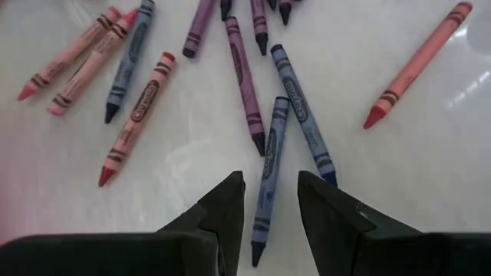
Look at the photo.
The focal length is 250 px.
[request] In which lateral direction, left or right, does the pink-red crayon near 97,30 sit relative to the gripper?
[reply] Left
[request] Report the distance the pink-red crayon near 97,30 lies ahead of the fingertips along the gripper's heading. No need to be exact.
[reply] 9cm
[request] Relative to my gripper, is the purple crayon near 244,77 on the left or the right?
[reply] Left
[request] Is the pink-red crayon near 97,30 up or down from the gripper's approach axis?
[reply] Up
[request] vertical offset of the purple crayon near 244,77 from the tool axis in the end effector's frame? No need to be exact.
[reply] Up by 4cm
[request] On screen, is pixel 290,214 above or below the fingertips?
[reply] Below
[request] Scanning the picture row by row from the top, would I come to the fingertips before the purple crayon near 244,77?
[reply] No
